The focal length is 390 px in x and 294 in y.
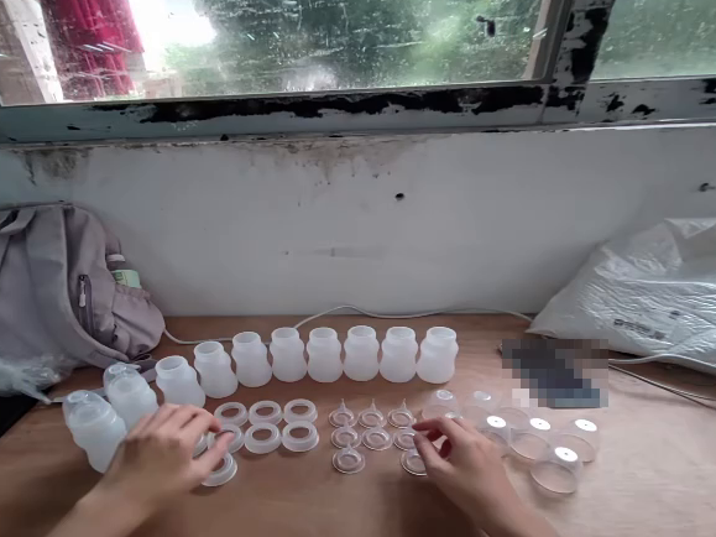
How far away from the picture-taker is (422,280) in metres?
0.73

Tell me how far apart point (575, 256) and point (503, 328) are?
203 millimetres

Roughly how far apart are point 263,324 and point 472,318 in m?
0.41

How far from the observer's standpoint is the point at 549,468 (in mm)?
429

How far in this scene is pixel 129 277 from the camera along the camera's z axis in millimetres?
647

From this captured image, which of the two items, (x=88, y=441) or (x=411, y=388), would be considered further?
(x=411, y=388)

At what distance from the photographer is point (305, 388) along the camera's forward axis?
54.1 cm

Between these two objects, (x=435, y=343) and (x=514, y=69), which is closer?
(x=435, y=343)

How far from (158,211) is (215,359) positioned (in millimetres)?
361

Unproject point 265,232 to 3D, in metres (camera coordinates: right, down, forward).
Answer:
(-0.164, -0.083, 0.680)

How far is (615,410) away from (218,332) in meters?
0.65

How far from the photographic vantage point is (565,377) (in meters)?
0.59

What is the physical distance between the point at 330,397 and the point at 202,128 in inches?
22.81

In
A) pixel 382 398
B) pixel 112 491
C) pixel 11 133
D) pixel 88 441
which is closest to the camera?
pixel 112 491

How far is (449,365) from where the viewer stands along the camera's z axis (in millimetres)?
553

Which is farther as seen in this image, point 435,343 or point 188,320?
point 188,320

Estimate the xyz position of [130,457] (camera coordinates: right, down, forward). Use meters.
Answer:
(-0.195, 0.214, 0.300)

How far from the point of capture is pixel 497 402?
20.49 inches

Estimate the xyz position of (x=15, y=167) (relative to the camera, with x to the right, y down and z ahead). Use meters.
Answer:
(-0.551, -0.216, 0.585)

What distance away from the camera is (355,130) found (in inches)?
25.48

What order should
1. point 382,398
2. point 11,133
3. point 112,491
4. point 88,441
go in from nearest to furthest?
1. point 112,491
2. point 88,441
3. point 382,398
4. point 11,133

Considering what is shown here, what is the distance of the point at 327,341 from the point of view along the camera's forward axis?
532 mm

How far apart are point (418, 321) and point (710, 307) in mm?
417
